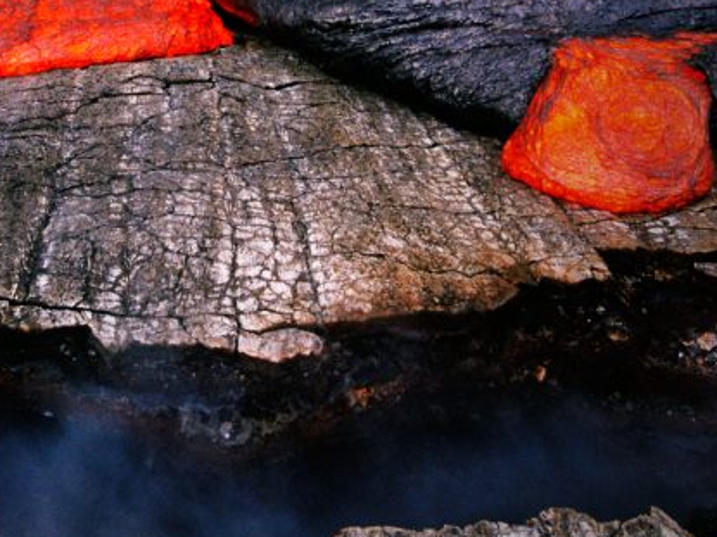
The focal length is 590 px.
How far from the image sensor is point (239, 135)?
6.58 ft

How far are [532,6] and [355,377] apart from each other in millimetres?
1608

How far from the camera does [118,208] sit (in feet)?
5.41

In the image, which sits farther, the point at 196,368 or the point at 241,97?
the point at 241,97

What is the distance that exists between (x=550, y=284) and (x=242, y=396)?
921mm

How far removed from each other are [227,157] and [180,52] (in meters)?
0.68

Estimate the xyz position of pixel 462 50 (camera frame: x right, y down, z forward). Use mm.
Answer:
(329, -808, 2302)

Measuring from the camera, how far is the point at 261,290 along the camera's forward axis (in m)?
1.60

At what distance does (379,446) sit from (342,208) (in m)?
0.68

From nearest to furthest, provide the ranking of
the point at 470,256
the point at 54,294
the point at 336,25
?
the point at 54,294, the point at 470,256, the point at 336,25

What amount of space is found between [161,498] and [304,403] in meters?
0.45

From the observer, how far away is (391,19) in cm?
230

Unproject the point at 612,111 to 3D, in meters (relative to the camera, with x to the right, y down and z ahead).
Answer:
(0.73, -0.52, 2.18)

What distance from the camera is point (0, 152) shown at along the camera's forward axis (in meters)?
1.67

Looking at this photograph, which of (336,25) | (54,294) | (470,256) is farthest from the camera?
(336,25)

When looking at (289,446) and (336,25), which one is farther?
(336,25)

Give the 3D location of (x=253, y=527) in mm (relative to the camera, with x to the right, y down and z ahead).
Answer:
(-297, 654, 1564)

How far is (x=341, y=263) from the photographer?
1.73 m

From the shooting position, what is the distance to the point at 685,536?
1654 millimetres

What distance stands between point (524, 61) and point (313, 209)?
3.27 feet

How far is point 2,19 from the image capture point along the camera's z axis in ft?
6.63

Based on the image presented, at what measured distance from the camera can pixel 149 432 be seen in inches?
58.4

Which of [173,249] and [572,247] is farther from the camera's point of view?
[572,247]
